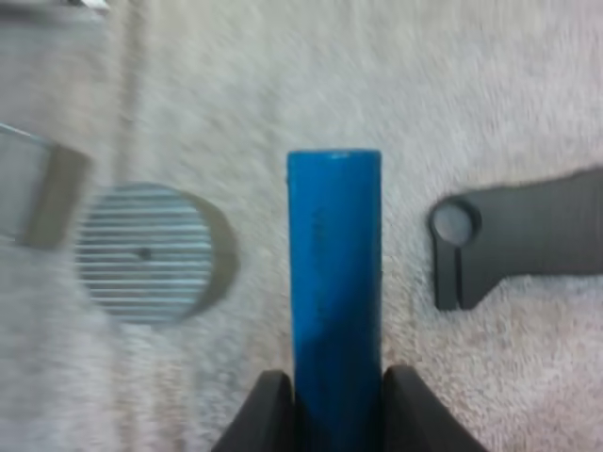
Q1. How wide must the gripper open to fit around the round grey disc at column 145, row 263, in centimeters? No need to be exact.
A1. 5 cm

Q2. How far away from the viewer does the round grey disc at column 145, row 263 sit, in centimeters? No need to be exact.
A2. 20 cm

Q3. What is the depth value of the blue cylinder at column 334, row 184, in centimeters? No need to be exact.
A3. 9 cm

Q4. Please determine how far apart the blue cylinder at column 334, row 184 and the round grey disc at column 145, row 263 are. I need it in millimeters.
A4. 127 mm

